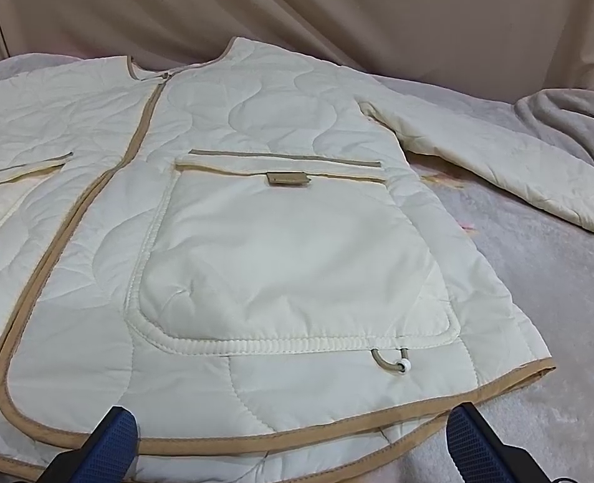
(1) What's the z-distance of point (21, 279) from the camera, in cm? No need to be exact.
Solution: around 21 cm
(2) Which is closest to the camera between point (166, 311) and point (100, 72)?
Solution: point (166, 311)
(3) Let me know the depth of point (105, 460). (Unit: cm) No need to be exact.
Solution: around 8 cm
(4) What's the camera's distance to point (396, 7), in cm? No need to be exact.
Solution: around 61 cm
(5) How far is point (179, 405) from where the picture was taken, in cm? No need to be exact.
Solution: around 15 cm
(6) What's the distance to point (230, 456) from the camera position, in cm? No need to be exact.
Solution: around 14 cm
